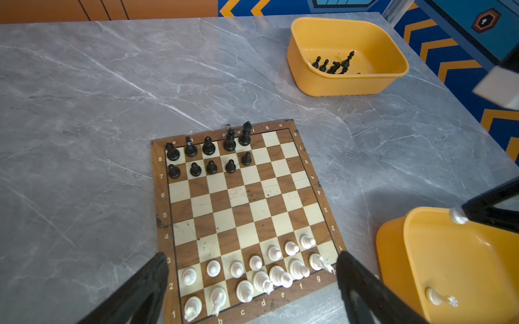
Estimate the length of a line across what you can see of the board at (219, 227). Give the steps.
True size ~ 24.0 cm
Edges: (157, 237), (331, 211)
Size in pixels = sqrt((331 - 157)**2 + (237 - 211)**2) = 176 px
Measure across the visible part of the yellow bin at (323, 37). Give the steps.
True size ~ 17.4 cm
Edges: (348, 20), (348, 95)
Size in pixels = 95 - 20 = 75 px
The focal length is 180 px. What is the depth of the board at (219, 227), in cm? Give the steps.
Depth = focal length * true size / size in pixels = 180 * 24.0 / 176 = 24.5 cm
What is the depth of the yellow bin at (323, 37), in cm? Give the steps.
Depth = focal length * true size / size in pixels = 180 * 17.4 / 75 = 41.8 cm
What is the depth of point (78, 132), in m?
0.277
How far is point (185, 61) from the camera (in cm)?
37.0
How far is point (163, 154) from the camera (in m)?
0.268
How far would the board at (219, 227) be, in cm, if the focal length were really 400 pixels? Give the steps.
Depth = focal length * true size / size in pixels = 400 * 24.0 / 176 = 54.5 cm
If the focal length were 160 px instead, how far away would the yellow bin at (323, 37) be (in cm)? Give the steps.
Depth = focal length * true size / size in pixels = 160 * 17.4 / 75 = 37.1 cm
